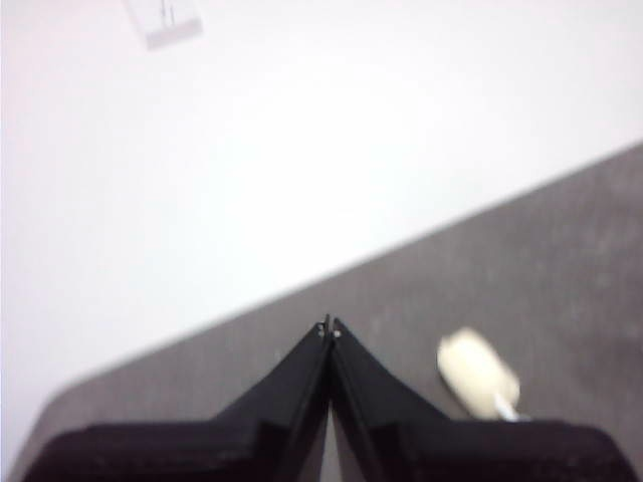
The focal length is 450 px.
What's the distance from my viewpoint to the spot at pixel [316, 229] (centimeters)? -> 79.0 centimetres
How far apart, point to point, are the spot at pixel [604, 167] and the spot at pixel [584, 157] (centimeters)? -> 4.1 centimetres
what is distance between the spot at pixel [277, 331] and the spot at pixel [316, 229]
Report lengths in centimeters. -> 19.2 centimetres
The spot at pixel [604, 167] closer than the spot at pixel [277, 331]? -> No
Is the spot at pixel [161, 385] nearer than 100 centimetres to the camera or not? -> Yes
Tell me the distance from the viewpoint to the spot at pixel [584, 157]. Report lengths in centimeters. -> 89.3 centimetres
